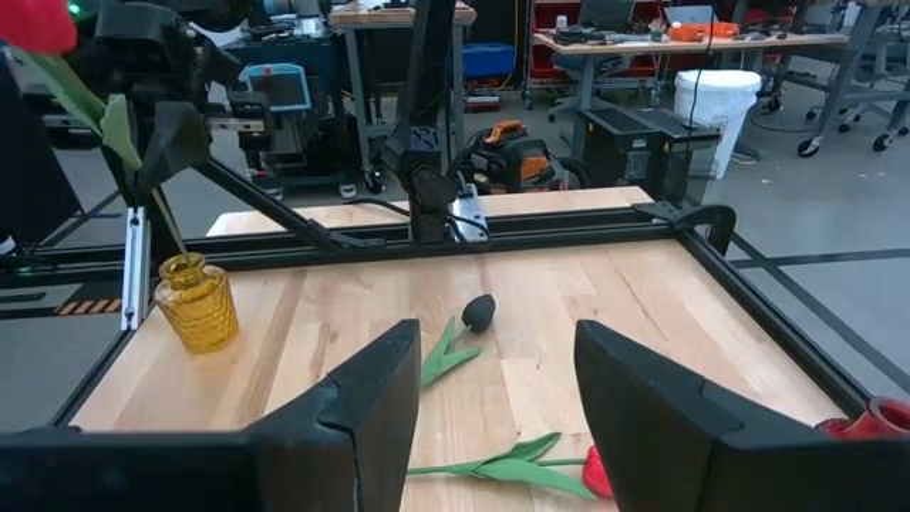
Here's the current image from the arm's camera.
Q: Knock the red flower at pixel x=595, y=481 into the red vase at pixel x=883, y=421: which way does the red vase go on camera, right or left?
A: right
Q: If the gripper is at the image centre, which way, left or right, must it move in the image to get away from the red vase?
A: left
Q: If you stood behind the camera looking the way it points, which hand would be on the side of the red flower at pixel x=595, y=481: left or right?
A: right
